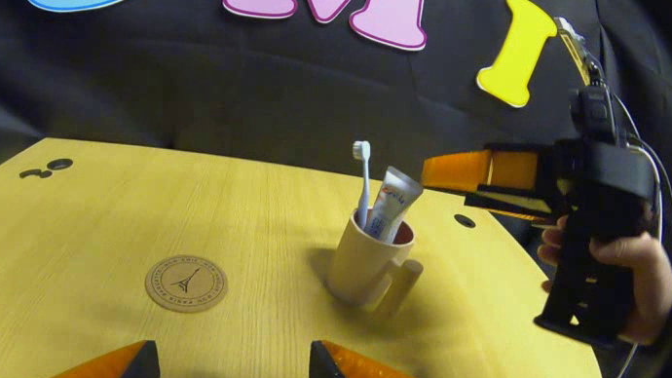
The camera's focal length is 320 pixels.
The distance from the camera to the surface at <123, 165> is 46.7 centimeters.
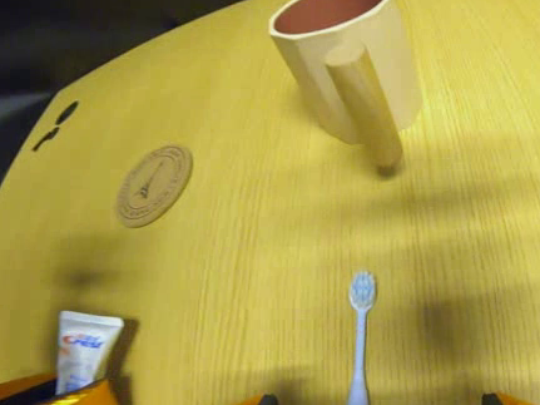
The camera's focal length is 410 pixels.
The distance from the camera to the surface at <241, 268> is 25.4 centimeters.
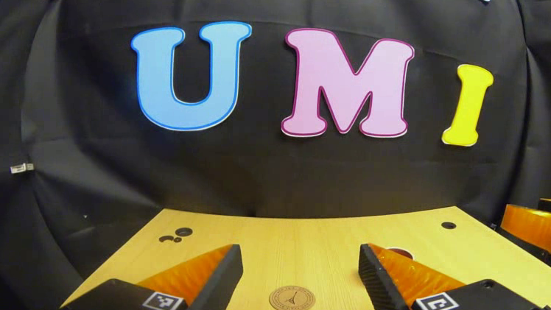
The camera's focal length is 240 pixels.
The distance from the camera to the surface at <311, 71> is 54.4 centimeters.
